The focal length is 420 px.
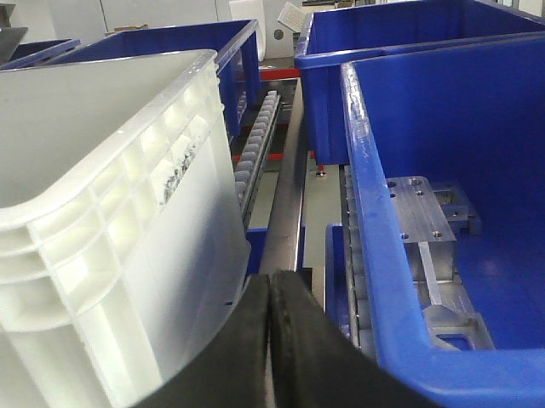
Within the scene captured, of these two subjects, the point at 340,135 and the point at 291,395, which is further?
the point at 340,135

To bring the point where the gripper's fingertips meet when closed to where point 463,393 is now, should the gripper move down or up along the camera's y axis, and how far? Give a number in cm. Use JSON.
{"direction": "down", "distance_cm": 3.1}

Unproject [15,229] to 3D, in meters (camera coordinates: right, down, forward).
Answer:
(-0.093, 0.014, 0.154)

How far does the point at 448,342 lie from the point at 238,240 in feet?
0.745

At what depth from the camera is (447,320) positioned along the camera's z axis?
0.352 metres

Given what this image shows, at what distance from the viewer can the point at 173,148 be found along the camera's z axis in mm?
281

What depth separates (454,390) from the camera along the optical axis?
12.7 cm

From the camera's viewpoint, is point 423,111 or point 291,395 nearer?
point 291,395

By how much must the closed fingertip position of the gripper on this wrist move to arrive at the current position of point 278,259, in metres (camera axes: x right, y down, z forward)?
(0.006, 0.040, 0.305)

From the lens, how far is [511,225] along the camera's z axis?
1.577 feet

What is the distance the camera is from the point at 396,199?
45.7cm

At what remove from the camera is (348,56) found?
572mm

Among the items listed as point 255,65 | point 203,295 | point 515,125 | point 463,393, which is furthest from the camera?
point 255,65

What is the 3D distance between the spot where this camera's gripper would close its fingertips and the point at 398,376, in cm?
5.2

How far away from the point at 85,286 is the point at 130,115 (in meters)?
0.272

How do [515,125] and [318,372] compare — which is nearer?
[318,372]

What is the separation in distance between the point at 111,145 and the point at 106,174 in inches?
0.85

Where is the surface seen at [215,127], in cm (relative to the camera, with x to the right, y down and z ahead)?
(-5.2, -5.6, 37.9)

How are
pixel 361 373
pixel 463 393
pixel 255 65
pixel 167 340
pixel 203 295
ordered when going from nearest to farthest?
pixel 361 373 → pixel 463 393 → pixel 167 340 → pixel 203 295 → pixel 255 65

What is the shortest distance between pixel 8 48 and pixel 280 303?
3.589 ft

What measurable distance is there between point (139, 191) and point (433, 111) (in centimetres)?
46.1

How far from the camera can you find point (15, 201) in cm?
47.9

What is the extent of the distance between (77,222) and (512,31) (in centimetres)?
73.4

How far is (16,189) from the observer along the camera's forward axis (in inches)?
18.63

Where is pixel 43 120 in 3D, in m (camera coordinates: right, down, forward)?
(-0.233, -0.071, 0.432)

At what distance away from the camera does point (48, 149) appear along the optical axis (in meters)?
0.446

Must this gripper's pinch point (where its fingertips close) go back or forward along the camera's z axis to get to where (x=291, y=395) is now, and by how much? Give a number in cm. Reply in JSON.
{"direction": "back", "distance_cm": 4.5}
